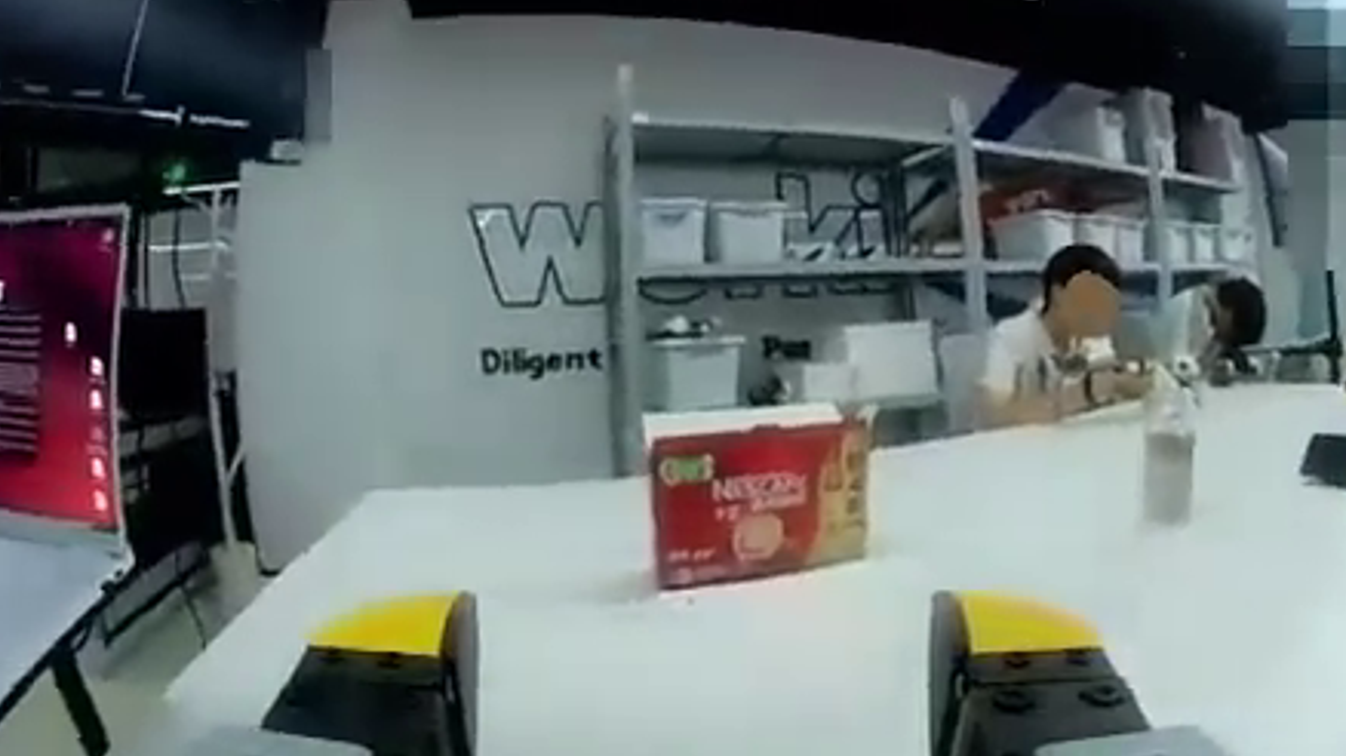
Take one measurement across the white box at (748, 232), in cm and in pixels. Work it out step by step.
Actual size ≈ 29.6 cm
Opposite edges: (708, 232), (785, 232)
Apparent size = 785 - 708 = 77 px
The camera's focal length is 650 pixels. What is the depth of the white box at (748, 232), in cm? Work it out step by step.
Depth = focal length × actual size / apparent size = 650 × 29.6 / 77 = 249.9 cm
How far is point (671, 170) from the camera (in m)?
2.903
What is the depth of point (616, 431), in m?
2.766
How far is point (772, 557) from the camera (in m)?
0.659
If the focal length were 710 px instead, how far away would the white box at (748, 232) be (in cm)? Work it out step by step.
Depth = focal length × actual size / apparent size = 710 × 29.6 / 77 = 272.9 cm
